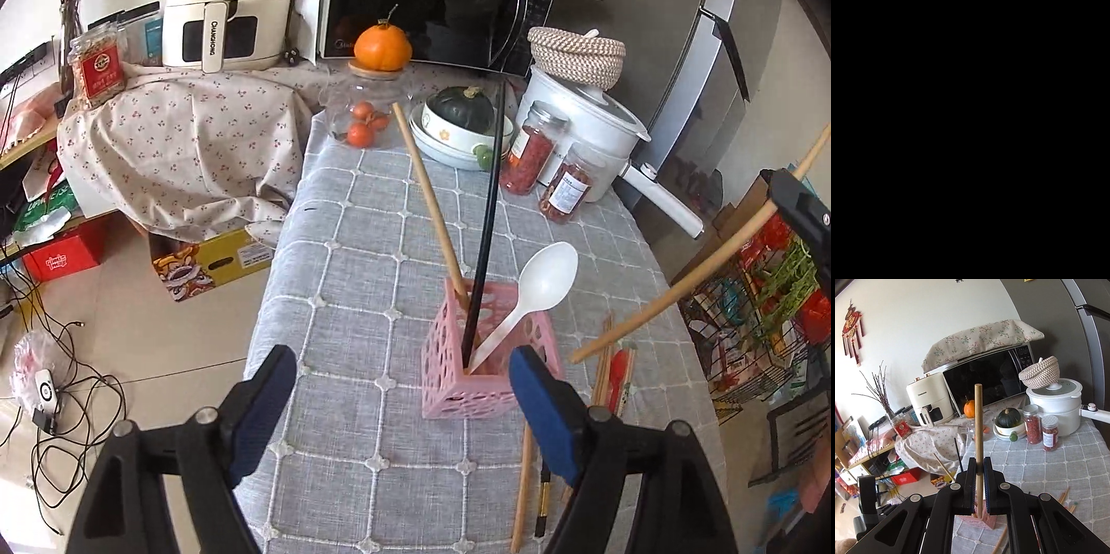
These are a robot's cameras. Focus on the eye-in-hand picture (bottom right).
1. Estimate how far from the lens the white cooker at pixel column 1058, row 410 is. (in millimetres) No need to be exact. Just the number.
369
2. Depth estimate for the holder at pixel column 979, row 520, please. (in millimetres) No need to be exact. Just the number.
198
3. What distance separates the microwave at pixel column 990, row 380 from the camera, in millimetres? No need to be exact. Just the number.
614
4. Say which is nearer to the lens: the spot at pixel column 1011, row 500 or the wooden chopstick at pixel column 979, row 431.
spot at pixel column 1011, row 500
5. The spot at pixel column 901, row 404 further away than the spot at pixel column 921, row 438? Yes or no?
Yes
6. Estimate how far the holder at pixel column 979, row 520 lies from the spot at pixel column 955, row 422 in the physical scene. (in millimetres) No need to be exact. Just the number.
557
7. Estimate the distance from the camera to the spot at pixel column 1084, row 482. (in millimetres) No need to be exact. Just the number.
226
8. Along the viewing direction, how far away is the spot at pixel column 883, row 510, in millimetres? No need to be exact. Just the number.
171
